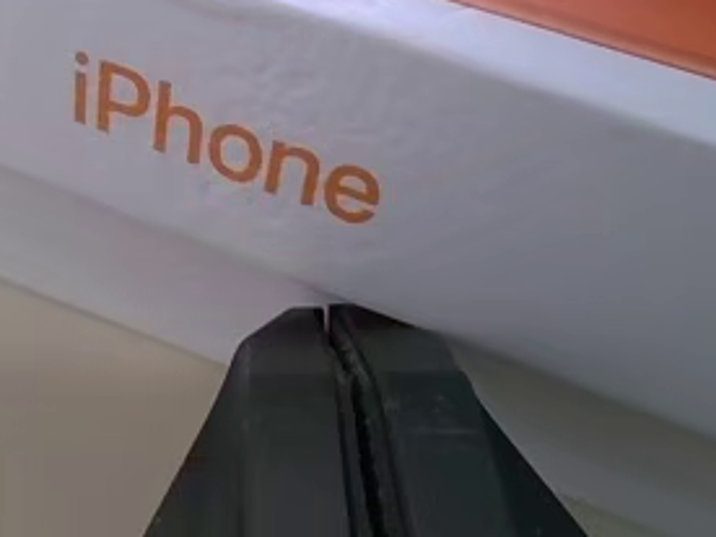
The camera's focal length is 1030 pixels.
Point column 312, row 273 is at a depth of 9.0 cm.
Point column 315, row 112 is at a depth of 8.0 cm.
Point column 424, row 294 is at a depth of 8.7 cm.
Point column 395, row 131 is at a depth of 7.9 cm.
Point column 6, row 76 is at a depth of 8.8 cm.
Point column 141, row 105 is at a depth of 8.5 cm.
